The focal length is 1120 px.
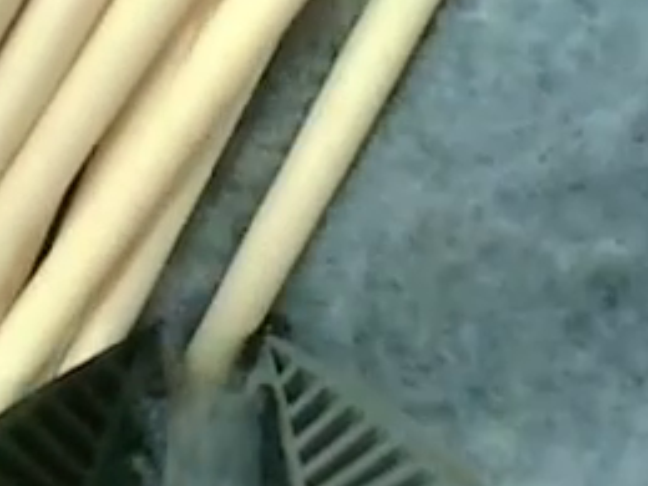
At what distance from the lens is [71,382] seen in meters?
0.114

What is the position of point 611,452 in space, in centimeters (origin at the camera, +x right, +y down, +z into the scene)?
(3.3, 2.4, 13.5)

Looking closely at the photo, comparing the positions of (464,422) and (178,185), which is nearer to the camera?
(178,185)

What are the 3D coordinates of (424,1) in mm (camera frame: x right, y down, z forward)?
(9, -22, 101)

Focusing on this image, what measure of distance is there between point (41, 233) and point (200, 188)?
17 millimetres

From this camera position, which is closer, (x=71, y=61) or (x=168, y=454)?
(x=71, y=61)

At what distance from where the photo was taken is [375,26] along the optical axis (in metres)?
0.102

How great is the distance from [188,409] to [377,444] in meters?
0.026

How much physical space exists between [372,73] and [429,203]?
0.017 m

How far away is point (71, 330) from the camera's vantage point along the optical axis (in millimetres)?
117

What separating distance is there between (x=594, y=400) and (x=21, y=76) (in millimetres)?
73

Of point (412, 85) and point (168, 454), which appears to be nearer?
point (412, 85)

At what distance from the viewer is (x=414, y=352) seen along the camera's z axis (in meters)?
0.125

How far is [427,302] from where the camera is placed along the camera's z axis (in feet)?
0.398

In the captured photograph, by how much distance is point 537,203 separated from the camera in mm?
116

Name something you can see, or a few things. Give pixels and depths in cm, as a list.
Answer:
- outermost chopstick [412,11]: 10.1 cm

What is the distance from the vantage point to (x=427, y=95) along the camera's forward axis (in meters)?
0.108

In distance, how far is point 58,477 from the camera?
0.340 feet
